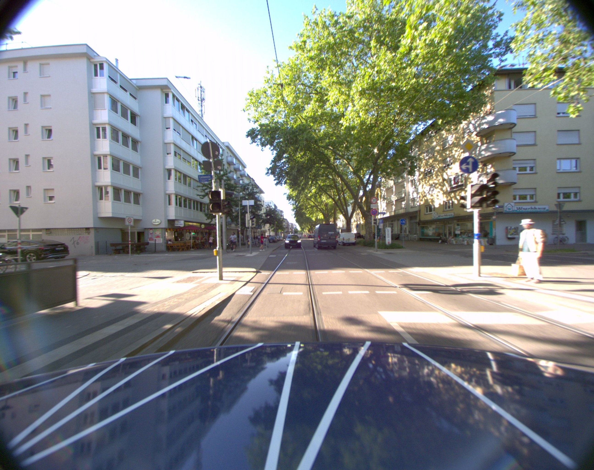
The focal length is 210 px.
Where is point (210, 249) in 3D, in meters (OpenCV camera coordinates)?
(-10.63, 1.46, 25.17)

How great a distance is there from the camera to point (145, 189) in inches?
850

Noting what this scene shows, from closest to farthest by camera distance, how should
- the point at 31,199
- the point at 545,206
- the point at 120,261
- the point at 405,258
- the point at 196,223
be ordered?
the point at 405,258 < the point at 120,261 < the point at 31,199 < the point at 545,206 < the point at 196,223

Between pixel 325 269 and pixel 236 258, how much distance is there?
26.0 ft

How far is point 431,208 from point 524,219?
12.8 metres

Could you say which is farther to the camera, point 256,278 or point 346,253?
point 346,253

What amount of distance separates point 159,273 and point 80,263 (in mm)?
9880

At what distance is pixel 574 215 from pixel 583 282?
2303cm

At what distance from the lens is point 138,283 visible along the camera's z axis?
761 centimetres

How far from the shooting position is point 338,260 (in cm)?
1310

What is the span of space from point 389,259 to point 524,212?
16.8 metres

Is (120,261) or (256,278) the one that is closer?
(256,278)

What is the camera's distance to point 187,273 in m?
9.65

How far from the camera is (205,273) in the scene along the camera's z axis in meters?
8.91

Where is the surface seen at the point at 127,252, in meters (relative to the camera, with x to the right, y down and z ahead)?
(-15.30, 1.33, 18.74)

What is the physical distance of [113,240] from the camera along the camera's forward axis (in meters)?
19.8

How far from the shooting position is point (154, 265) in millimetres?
12843

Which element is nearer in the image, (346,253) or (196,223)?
(346,253)

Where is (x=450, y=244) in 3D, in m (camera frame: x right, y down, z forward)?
(16.84, 0.84, 23.01)

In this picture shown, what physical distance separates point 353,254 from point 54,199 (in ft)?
89.3

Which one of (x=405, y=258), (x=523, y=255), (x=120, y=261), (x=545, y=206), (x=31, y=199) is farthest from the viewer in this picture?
(x=545, y=206)

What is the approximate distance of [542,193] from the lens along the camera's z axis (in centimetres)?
2005

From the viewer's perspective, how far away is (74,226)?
17.9 m
